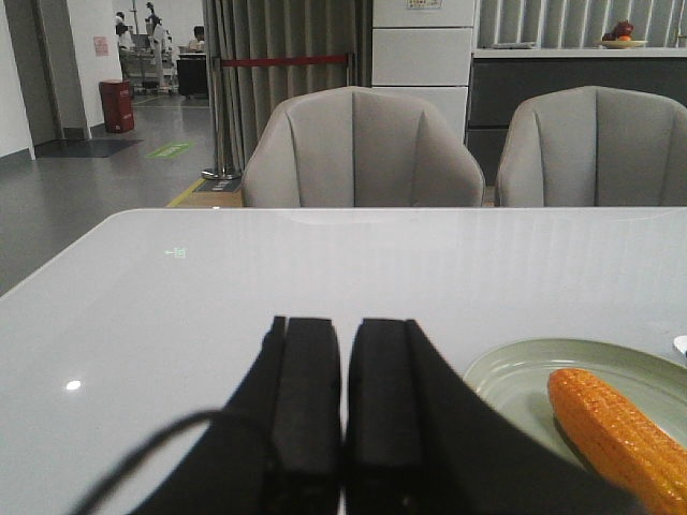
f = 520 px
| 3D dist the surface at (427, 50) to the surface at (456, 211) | 231.5 cm |
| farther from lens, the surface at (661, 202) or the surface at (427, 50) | the surface at (427, 50) |
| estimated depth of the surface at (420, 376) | 8.9 cm |
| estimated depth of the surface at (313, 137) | 109.5 cm |
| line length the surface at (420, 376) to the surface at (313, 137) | 103.3 cm |
